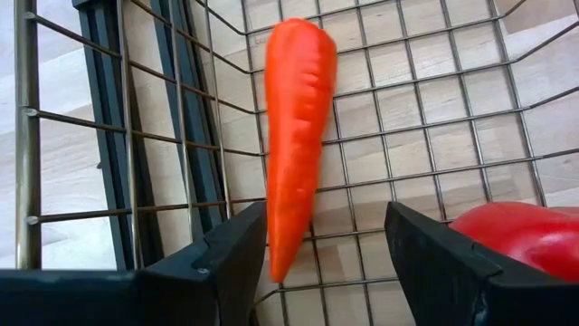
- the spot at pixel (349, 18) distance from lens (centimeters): 19
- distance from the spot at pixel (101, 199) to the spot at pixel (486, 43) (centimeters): 27
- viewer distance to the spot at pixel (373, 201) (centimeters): 18
